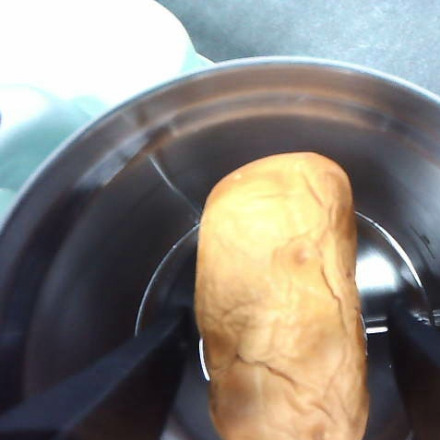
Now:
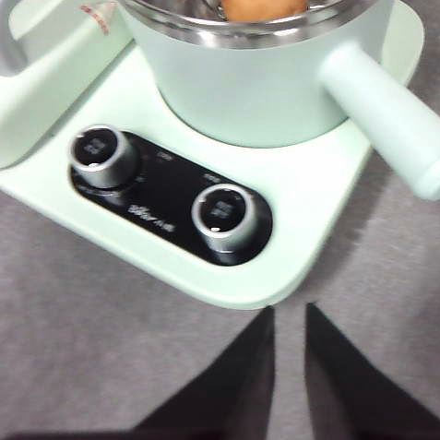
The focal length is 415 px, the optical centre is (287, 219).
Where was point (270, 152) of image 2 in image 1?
out of view
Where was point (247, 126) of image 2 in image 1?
out of view
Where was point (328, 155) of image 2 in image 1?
out of view
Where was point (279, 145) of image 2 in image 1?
out of view
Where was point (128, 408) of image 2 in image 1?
out of view
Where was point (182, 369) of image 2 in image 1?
out of view
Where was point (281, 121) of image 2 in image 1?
out of view
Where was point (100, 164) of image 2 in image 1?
out of view
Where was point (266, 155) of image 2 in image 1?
out of view
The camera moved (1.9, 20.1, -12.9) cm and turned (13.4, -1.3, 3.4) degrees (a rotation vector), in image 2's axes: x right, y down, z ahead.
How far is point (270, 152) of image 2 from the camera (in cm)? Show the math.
In image 1: out of view, so can't triangulate
Depth by eye ≈ 26.0 cm
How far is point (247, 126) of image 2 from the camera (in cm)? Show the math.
In image 1: out of view, so can't triangulate
Depth by eye ≈ 24.3 cm
